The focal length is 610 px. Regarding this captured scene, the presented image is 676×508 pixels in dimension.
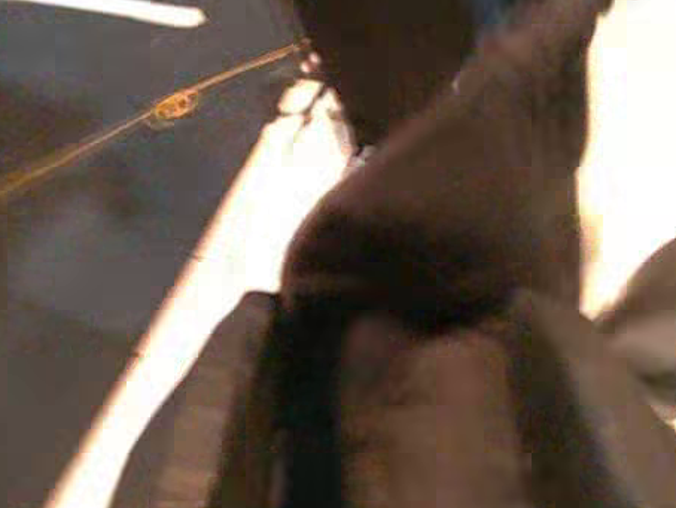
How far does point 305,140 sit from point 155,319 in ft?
1.319

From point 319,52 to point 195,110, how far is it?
0.420 metres

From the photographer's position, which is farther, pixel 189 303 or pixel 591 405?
pixel 189 303

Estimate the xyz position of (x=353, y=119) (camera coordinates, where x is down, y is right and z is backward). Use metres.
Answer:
(-0.201, 0.023, -0.901)

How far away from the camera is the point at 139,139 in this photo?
115.3 centimetres

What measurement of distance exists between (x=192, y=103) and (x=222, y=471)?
1.176 meters

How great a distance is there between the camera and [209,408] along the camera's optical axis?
0.072 m

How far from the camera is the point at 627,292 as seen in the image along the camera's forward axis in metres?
0.438

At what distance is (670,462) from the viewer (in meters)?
0.067

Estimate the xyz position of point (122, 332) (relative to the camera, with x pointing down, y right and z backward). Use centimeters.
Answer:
(12.6, -34.4, -97.0)

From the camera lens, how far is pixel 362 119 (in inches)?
34.96

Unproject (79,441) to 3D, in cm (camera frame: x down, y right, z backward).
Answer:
(27.9, -38.4, -90.6)

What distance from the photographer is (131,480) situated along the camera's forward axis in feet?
0.215

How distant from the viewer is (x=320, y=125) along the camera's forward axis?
3.571 feet

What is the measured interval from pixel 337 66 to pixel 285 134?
0.981 ft

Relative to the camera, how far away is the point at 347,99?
2.821ft

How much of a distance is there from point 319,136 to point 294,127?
0.054 metres

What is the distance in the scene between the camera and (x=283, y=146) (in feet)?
3.562

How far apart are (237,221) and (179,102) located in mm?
314

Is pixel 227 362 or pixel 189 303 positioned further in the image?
pixel 189 303
